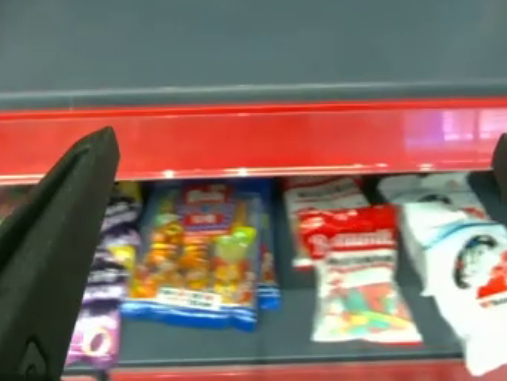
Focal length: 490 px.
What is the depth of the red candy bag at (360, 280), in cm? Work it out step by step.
True size ≈ 14.5 cm
Opposite edges: (352, 210), (367, 340)
Size in the image = √((367 − 352)² + (340 − 210)²) = 131 px
Distance = focal length × true size / size in the image = 490 × 14.5 / 131 = 54.2 cm
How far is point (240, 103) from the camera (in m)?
0.230
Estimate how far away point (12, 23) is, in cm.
27.4
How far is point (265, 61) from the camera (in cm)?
24.1
